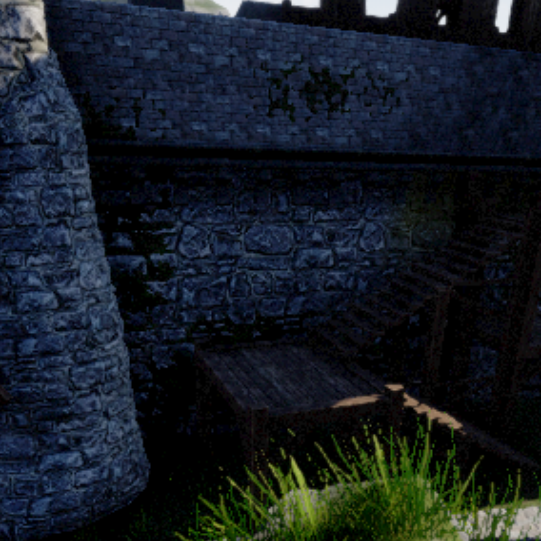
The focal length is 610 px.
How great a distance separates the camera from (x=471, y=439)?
1357cm

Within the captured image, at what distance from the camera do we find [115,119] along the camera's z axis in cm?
1394

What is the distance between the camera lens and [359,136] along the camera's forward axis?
1600 centimetres

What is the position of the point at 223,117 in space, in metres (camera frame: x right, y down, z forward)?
(-0.98, -3.21, 14.73)

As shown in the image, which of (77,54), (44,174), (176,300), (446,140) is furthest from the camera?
(446,140)

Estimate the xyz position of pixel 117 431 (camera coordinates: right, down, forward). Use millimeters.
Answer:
(-3298, 3533, 12918)

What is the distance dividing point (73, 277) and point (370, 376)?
6.40m

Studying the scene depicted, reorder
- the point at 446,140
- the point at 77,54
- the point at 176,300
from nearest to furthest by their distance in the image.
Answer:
the point at 77,54 < the point at 176,300 < the point at 446,140

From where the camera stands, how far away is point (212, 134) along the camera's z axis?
1471cm

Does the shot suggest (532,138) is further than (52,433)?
Yes

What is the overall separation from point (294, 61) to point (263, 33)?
2.91ft

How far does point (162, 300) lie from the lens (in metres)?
15.5

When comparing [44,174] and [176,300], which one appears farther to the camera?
[176,300]

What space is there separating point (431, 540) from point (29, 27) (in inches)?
431

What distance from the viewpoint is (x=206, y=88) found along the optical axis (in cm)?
1449

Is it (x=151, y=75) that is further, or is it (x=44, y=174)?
(x=151, y=75)

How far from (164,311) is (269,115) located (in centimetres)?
526

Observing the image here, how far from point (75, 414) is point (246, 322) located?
18.2 ft

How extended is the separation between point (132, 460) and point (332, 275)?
7343 millimetres

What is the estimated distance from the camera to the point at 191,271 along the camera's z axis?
51.4 ft

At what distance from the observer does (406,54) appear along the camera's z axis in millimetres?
16016

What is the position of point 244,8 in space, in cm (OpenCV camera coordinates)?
(-62, -686, 1874)

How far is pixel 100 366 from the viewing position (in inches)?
489
